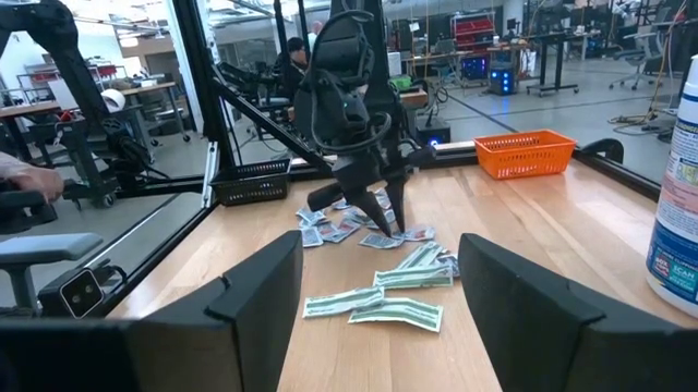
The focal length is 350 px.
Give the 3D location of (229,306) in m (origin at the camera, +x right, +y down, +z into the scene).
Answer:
(-0.021, 0.020, 0.063)

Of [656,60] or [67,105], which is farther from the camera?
[656,60]

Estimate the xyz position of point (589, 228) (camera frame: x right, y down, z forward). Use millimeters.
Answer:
(312, 41, 454)

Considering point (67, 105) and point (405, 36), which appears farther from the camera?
point (405, 36)

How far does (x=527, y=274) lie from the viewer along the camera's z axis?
7.6 centimetres

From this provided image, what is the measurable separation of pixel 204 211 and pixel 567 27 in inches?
193.46

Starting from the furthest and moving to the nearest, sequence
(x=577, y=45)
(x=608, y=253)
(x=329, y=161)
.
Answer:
(x=577, y=45) → (x=329, y=161) → (x=608, y=253)

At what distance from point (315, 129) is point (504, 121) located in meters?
3.336

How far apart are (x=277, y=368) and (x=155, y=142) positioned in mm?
4289

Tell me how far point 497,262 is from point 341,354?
0.856 ft

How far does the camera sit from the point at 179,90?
390.9 centimetres

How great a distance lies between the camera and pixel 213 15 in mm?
4163

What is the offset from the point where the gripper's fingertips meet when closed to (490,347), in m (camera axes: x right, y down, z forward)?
(0.025, 0.019, -0.021)

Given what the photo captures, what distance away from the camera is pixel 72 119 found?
268.5 centimetres

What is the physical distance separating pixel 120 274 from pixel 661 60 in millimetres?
4601

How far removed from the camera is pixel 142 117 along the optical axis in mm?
3639

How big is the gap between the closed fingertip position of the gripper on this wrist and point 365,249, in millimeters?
367

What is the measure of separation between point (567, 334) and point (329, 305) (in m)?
0.323

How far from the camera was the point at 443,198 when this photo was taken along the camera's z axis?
23.72 inches

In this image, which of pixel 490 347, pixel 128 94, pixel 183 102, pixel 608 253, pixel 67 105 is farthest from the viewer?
pixel 183 102

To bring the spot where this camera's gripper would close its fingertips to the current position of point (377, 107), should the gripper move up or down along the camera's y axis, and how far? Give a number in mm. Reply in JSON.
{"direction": "up", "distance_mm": 183}

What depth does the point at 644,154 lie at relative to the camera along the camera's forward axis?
2.395 meters

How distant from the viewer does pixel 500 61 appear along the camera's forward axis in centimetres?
428.6

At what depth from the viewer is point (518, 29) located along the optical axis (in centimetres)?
417.3

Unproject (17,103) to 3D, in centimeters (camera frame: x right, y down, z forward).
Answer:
(-274.7, -76.9, 292.0)

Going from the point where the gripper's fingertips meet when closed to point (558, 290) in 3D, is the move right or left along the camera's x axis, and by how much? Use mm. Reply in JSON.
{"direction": "right", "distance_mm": 31}

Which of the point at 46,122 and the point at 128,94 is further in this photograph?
the point at 128,94
